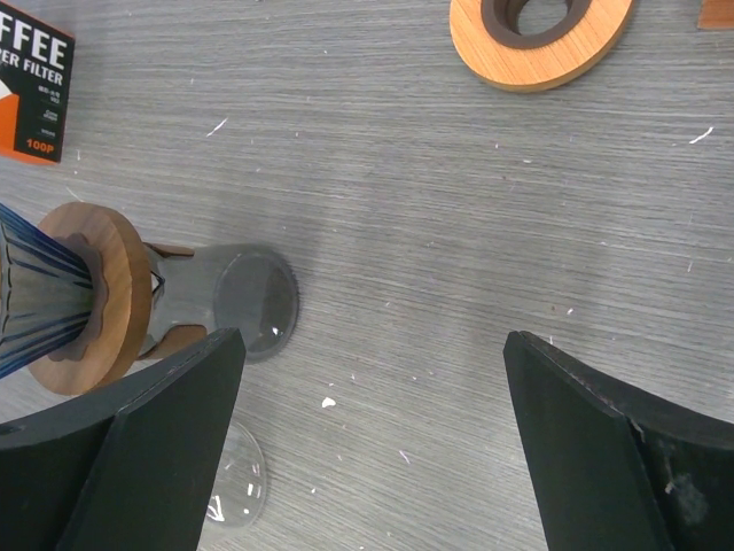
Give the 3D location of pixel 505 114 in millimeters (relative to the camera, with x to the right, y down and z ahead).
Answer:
(84, -98, 300)

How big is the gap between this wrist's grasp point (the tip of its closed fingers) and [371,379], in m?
0.188

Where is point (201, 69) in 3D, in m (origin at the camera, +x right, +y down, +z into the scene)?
(-0.141, -0.175, 0.427)

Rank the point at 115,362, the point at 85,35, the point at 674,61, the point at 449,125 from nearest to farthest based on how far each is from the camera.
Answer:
the point at 115,362 → the point at 674,61 → the point at 449,125 → the point at 85,35

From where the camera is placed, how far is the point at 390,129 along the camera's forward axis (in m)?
0.336

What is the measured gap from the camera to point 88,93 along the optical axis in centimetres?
50.2

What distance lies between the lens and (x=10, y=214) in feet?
0.699

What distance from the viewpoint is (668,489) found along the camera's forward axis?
0.066 metres

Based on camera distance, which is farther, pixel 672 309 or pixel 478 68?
pixel 478 68

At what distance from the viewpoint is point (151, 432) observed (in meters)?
0.093

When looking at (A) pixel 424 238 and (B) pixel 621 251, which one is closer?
(B) pixel 621 251

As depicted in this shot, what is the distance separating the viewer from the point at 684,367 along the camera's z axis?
24.6 centimetres

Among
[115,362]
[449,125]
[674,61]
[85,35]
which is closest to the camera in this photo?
[115,362]

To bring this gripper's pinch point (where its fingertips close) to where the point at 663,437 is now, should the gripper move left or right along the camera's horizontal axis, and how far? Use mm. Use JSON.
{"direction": "right", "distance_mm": 41}

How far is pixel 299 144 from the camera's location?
1.219 feet

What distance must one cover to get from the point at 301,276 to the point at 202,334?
0.289 feet

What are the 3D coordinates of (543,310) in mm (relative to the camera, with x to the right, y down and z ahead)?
(101, 20, 281)

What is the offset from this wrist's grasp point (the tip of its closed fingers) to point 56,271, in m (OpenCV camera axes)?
(-0.139, -0.022, 0.073)

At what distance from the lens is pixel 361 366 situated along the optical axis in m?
0.334

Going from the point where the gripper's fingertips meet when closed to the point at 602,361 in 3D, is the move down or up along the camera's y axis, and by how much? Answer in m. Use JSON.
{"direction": "down", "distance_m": 0.027}

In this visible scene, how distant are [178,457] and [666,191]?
0.262 metres

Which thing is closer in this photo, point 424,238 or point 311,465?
point 424,238

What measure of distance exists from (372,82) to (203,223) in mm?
179

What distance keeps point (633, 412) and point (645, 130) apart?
23.2cm

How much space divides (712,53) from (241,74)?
32.3 cm

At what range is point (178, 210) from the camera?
1.406ft

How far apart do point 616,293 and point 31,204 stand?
56.9 cm
